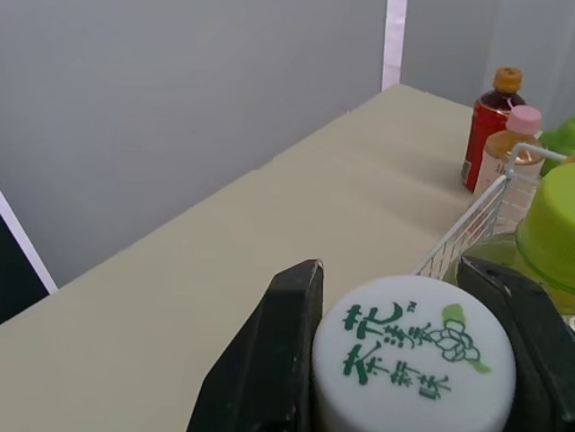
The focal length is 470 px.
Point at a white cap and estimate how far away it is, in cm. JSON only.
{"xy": [414, 364], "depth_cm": 6.7}
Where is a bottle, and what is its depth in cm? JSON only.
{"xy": [493, 108], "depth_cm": 51.7}
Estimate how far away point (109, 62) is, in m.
0.53
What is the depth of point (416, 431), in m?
0.06
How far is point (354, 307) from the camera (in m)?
0.07
